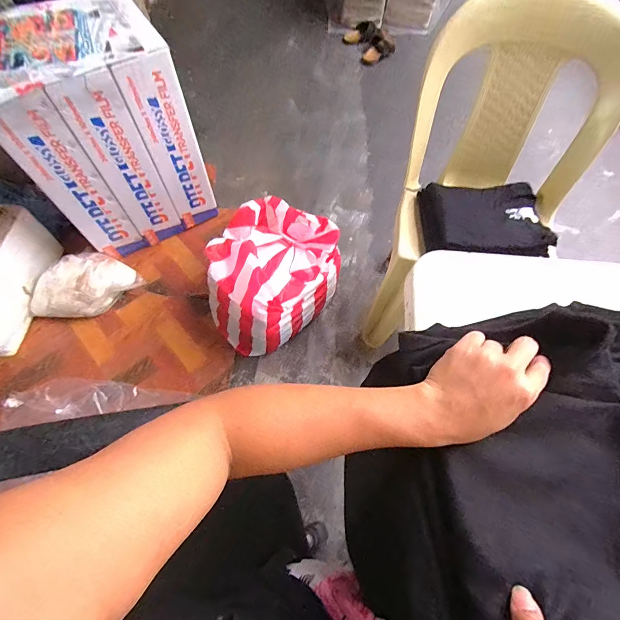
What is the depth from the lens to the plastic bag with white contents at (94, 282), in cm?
123.0
